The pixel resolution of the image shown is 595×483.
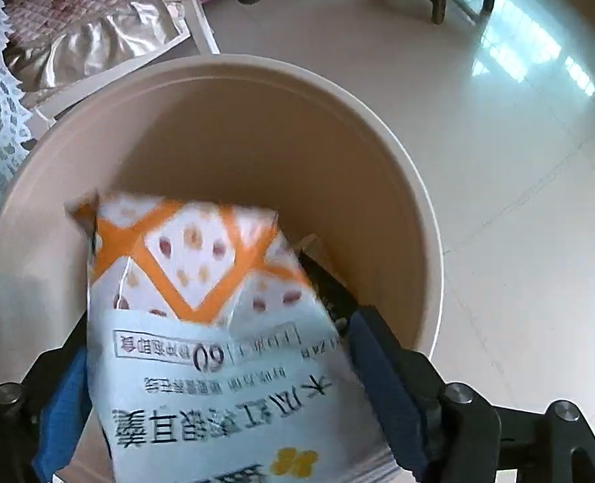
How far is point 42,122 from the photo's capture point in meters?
0.51

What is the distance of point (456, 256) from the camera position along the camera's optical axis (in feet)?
2.90

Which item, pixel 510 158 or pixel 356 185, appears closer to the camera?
pixel 356 185

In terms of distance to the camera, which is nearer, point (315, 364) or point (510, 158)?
point (315, 364)

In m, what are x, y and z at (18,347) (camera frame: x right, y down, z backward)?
(-0.171, 0.071, -0.203)

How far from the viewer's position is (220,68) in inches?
8.92

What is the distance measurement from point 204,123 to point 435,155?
2.673 feet

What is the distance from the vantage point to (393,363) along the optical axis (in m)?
0.10

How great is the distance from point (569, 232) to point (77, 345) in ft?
3.61

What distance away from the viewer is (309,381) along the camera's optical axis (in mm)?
110

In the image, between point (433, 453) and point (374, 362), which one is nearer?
point (433, 453)

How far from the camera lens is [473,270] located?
0.87m

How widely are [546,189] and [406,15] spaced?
0.67 metres

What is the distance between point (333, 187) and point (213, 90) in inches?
4.28

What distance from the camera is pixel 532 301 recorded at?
0.83 metres

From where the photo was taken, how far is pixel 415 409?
0.08 metres

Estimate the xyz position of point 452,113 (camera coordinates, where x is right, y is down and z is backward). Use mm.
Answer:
(429, -330, -991)
